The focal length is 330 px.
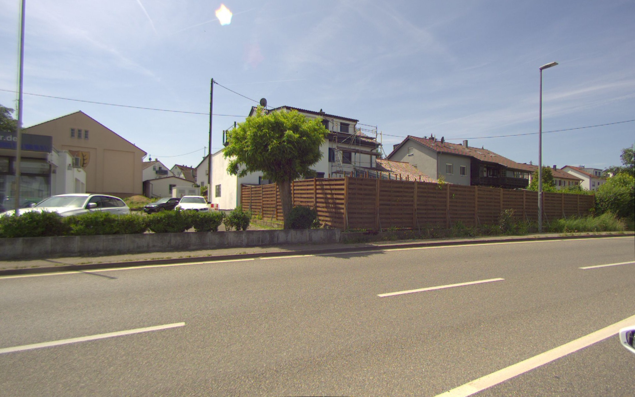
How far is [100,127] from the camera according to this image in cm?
4617

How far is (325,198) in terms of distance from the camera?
12.1 metres

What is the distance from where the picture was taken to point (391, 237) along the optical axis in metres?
11.7

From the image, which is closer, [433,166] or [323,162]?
[323,162]

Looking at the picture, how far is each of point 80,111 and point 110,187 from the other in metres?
10.4

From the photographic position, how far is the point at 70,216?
311 inches

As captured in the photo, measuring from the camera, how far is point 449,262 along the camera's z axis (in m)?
7.90

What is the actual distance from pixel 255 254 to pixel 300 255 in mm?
1147

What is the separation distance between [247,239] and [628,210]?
2393 cm

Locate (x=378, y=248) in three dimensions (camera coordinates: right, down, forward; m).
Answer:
(1.76, 1.36, 9.77)

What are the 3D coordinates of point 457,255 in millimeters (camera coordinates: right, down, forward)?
(3718, 1424, 8814)

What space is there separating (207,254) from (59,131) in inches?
1923

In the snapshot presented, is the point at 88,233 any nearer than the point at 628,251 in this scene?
Yes

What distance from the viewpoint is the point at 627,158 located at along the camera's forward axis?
1008 inches

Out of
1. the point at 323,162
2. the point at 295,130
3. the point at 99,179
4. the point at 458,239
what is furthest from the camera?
the point at 99,179

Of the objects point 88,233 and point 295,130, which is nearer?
point 88,233

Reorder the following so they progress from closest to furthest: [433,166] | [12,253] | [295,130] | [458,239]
[12,253], [295,130], [458,239], [433,166]

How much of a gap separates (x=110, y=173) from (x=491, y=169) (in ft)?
180

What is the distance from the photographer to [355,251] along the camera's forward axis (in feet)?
30.1

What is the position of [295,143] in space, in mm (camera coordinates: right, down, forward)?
(-746, -1680, 9927)

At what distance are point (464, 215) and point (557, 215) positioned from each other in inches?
305

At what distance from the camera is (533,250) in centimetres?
994

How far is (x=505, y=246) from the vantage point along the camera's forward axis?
1082 cm
